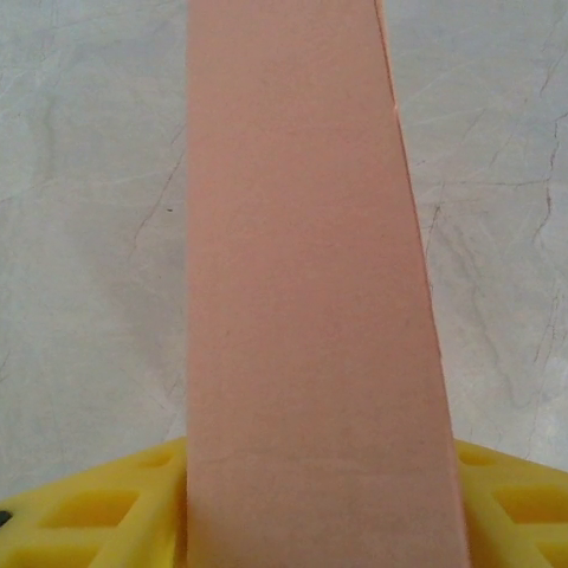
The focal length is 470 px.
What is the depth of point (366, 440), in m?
0.080
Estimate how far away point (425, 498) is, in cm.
7.5
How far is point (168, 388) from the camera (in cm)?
17.0
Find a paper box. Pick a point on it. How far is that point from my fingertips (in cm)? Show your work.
Where the fingertips would meet: at (313, 461), depth ≈ 9.3 cm
Paper box: at (304, 237), depth ≈ 9.2 cm
Forward = object depth - fingertip depth = 9.2 - 9.3 = -0.1 cm
Right of the fingertips ≈ -0.2 cm
Down from the fingertips ≈ -4.5 cm
Total distance = √(forward² + right² + down²) = √((-0.1)² + (-0.2)² + (-4.5)²) = 4.5 cm
